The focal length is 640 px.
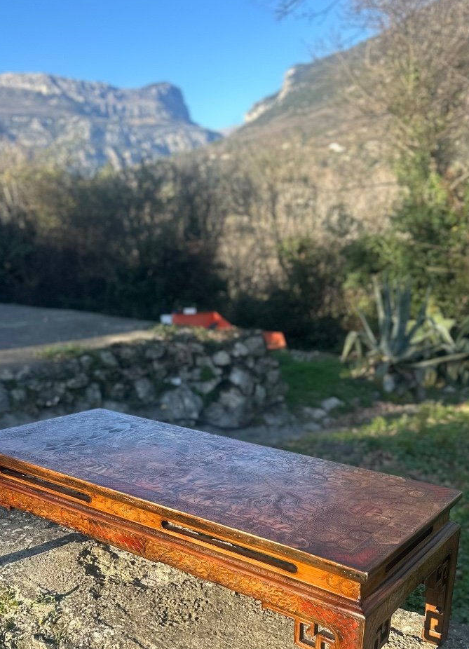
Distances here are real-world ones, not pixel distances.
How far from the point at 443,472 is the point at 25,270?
30.0 ft

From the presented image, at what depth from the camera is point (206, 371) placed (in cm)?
654

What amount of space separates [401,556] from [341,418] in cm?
513

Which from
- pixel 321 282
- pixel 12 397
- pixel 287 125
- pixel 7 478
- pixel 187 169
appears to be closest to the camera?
pixel 7 478

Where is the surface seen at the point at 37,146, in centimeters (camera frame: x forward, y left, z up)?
(1559, 473, 428)

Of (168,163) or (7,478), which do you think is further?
(168,163)

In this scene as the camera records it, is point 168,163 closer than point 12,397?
No

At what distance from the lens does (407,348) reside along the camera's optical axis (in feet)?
24.9

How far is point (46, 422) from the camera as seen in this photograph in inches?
100

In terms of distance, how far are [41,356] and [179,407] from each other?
1391 mm

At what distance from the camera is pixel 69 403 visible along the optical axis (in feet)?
18.6

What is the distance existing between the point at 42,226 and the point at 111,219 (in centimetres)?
142

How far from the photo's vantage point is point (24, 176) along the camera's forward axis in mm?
13070

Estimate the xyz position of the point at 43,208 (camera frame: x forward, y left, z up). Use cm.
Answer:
(1230, 363, 220)

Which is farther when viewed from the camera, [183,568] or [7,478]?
[7,478]

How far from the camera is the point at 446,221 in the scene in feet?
28.8

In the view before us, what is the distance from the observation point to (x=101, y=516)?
1.87 meters

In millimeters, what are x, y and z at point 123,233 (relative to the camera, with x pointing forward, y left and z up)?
(11524, 1995, 1619)

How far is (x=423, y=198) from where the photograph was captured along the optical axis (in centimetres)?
918

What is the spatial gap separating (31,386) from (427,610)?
14.1ft

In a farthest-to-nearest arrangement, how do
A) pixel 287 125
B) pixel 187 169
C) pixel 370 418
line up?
pixel 287 125, pixel 187 169, pixel 370 418

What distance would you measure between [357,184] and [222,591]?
10.8m

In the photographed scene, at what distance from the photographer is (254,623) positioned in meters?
2.03
